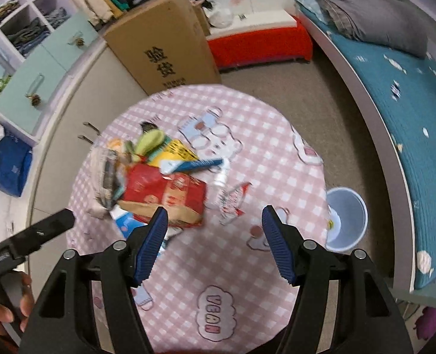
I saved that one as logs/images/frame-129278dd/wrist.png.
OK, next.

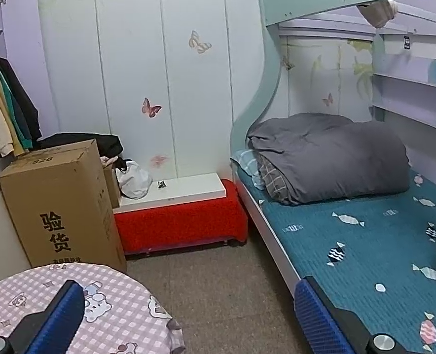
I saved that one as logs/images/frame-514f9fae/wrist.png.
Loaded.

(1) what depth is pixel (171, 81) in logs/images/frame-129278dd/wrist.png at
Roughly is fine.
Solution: That's 99 centimetres.
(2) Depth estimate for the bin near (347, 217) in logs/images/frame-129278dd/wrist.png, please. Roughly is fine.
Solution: The camera is 69 centimetres from the bin near (347, 217) in logs/images/frame-129278dd/wrist.png.
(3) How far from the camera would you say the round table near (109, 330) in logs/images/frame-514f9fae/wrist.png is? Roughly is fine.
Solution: Roughly 51 centimetres.
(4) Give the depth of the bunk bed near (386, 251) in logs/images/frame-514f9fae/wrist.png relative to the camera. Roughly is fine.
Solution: The bunk bed near (386, 251) in logs/images/frame-514f9fae/wrist.png sits about 108 centimetres away.
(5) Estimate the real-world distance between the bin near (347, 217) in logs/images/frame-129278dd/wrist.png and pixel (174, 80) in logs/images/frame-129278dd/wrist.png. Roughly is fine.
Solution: Estimated: 119 centimetres.
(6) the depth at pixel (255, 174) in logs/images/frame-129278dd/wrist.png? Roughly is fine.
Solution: Roughly 26 centimetres from the viewpoint.
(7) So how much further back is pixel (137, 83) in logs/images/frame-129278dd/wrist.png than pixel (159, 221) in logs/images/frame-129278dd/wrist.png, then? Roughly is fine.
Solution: 89 centimetres, approximately.
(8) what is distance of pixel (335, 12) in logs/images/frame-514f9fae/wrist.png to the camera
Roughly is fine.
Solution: It's about 159 centimetres away.
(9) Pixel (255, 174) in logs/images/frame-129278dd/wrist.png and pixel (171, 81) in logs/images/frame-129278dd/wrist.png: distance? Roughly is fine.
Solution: Best guess: 98 centimetres.
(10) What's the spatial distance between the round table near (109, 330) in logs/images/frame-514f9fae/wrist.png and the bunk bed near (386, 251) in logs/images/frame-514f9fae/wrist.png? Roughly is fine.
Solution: Somewhere around 106 centimetres.
